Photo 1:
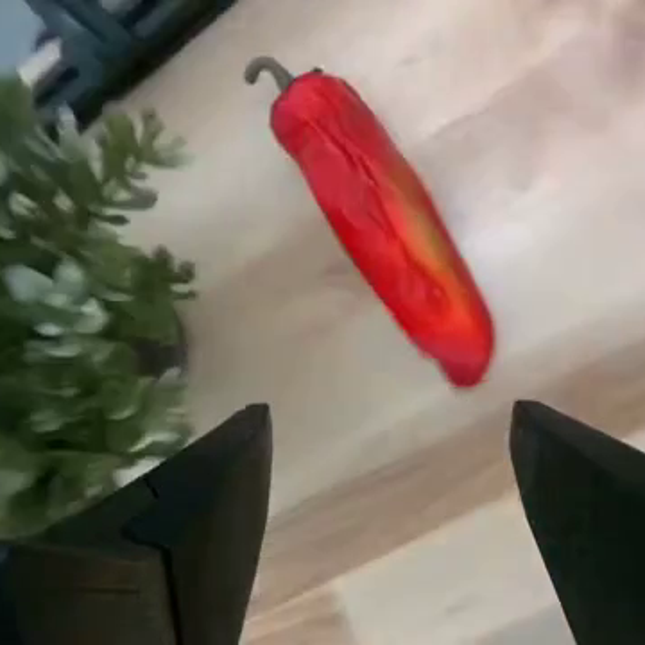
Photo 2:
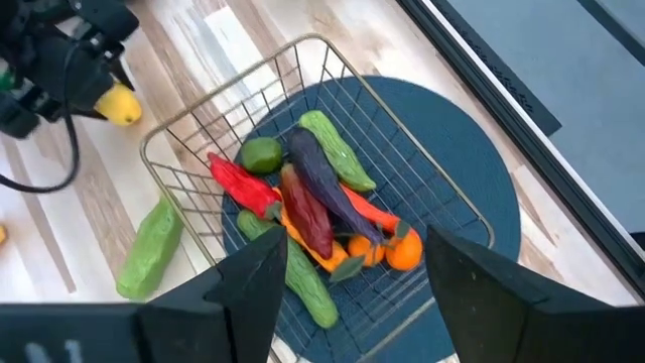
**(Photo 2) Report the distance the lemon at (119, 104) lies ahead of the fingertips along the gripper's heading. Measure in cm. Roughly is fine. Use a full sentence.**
The approach depth from the fingertips to the lemon at (119, 104) is about 31 centimetres.

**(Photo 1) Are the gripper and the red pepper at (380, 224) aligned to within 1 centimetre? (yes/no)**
no

